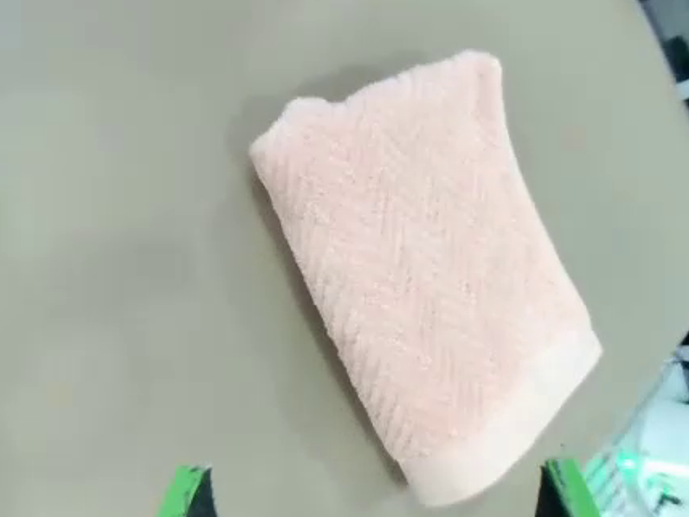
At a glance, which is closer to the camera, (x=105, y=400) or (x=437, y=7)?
(x=105, y=400)

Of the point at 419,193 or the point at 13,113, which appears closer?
the point at 13,113

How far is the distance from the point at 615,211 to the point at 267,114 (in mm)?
390

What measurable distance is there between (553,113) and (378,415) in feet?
1.195

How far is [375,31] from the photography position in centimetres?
43.5

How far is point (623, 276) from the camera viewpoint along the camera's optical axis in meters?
0.556

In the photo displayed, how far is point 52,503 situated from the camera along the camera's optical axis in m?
0.258

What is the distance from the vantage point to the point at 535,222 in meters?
0.413

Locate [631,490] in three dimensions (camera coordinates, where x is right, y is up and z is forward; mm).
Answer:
(417, -332, 726)

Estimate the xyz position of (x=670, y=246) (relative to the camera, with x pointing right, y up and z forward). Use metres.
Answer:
(0.391, 0.022, 0.627)

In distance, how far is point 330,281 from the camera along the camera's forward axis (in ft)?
1.045

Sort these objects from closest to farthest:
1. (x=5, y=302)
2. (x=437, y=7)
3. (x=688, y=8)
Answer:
(x=5, y=302) → (x=437, y=7) → (x=688, y=8)

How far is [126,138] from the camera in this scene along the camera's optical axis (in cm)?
32.0

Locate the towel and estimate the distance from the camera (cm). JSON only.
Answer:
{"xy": [421, 265], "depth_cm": 34.1}

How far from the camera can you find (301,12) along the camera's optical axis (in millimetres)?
402

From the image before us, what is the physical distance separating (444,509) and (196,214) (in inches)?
10.40

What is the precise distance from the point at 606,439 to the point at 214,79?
0.462m

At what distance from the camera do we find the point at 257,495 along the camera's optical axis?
319 mm
